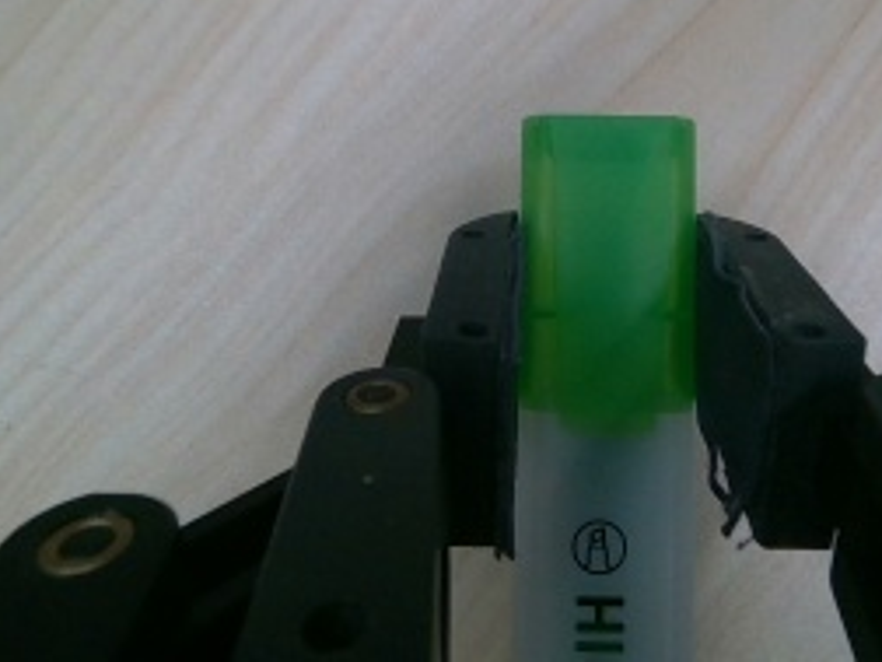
Q: Estimate the physical length of the green cap from the picture.
Options: 7.6 cm | 3.8 cm
A: 3.8 cm
Q: Would a 0.84 cm slot accommodate the green cap widthwise?
Options: No | Yes
A: No
Q: distance from camera to the green-capped highlighter?
Options: 5.5 cm | 9.2 cm | 3.3 cm | 15.4 cm
A: 9.2 cm
Q: Give the 3D distance separating the green cap located at <607, 162> and the green-capped highlighter located at <607, 432>.
Options: 3.3 cm | 5.3 cm | 8.5 cm | 2.0 cm
A: 3.3 cm
